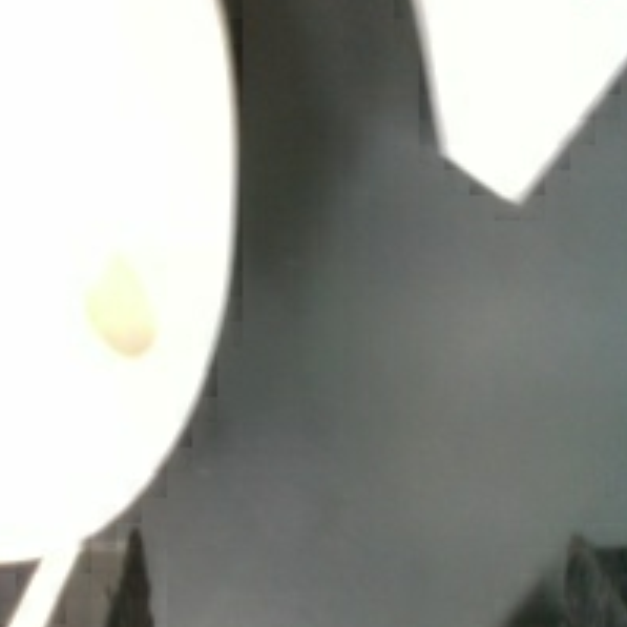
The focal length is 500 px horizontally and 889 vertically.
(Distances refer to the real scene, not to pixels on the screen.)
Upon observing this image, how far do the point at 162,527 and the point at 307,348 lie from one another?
0.170ft

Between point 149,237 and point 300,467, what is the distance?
0.057m

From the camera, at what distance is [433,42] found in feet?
0.416

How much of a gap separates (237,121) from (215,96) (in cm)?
3.0

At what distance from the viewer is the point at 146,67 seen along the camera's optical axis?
0.119 m

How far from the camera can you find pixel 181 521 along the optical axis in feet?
0.480

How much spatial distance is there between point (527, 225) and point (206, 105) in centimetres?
9.4

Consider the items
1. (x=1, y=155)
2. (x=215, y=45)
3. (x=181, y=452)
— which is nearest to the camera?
(x=215, y=45)

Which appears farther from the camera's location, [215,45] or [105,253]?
[105,253]

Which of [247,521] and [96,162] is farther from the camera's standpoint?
[247,521]

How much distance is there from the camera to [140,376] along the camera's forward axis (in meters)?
0.124

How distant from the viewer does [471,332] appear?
0.482 feet

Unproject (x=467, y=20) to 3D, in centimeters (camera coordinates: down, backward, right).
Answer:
(-3.5, -10.6, 3.3)

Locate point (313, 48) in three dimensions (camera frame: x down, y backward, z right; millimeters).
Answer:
(-38, -128, 0)

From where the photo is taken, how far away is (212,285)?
0.103m

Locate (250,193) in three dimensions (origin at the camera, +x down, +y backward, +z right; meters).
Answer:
(-0.018, -0.132, -0.017)

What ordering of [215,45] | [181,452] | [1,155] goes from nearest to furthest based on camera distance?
[215,45] → [1,155] → [181,452]

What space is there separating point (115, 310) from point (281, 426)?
1.91 inches

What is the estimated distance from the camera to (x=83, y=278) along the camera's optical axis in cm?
12.9

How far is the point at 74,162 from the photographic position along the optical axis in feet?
0.406

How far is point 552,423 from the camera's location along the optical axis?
0.156m

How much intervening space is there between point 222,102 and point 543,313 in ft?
0.338

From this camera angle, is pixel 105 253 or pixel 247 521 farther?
pixel 247 521
